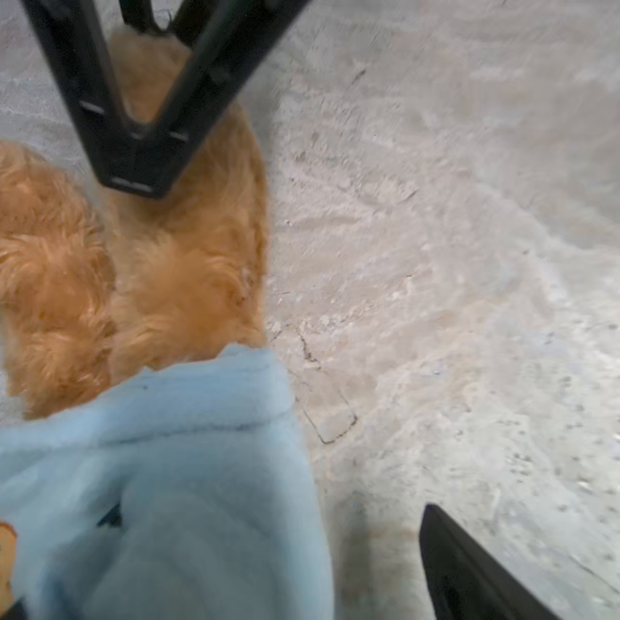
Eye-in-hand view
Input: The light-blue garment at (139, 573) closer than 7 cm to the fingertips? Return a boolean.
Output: true
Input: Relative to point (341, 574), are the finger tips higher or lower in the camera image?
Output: higher
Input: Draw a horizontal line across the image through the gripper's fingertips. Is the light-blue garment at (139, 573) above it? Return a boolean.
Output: false
